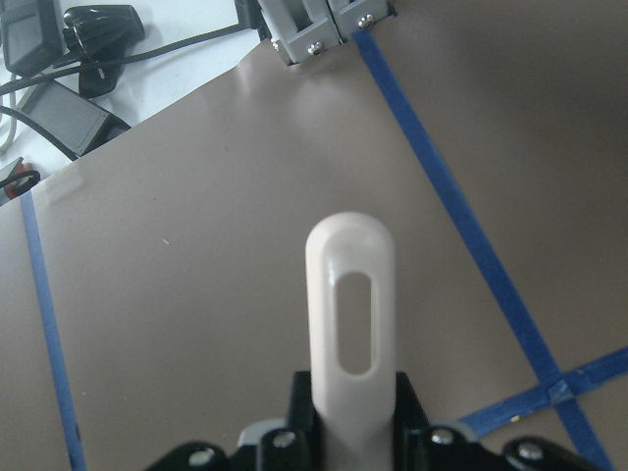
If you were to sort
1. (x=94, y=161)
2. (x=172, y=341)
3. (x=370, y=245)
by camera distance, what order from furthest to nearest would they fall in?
(x=94, y=161) → (x=172, y=341) → (x=370, y=245)

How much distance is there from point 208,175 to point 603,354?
0.730 ft

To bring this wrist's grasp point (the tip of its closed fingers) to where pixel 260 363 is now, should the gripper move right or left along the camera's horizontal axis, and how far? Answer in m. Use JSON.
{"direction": "left", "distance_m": 0.041}

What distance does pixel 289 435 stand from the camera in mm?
114

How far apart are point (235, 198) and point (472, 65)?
15.0 centimetres

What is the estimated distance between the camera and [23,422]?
27.4cm

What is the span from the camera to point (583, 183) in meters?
0.212

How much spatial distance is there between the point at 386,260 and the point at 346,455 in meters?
0.058

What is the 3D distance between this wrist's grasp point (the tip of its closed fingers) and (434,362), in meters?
0.067

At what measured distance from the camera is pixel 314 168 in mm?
255

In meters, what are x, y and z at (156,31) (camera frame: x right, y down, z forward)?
(-0.143, -0.185, 0.409)

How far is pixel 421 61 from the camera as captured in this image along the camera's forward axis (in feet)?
0.824

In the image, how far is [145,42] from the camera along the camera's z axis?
41.0 cm

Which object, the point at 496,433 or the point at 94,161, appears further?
the point at 94,161

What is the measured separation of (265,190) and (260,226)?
2.1cm

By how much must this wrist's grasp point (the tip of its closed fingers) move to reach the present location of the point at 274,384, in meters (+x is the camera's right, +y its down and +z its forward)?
(-0.033, 0.018, 0.073)

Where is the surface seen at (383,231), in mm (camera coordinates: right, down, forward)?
(21, -2, 140)

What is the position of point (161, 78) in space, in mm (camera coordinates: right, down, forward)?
(-134, -138, 398)

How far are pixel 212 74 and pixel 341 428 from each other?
32.9 centimetres

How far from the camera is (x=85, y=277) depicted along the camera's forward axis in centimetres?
28.5

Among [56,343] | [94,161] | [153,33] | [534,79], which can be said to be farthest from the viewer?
[153,33]

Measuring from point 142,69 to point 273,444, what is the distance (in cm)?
38.4

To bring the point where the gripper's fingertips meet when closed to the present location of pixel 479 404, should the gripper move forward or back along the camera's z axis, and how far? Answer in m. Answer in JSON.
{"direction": "forward", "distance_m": 0.042}

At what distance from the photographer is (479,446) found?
4.47 inches

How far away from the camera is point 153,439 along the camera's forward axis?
0.246 meters

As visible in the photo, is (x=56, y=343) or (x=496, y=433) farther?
(x=56, y=343)

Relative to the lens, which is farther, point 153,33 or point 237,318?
point 153,33
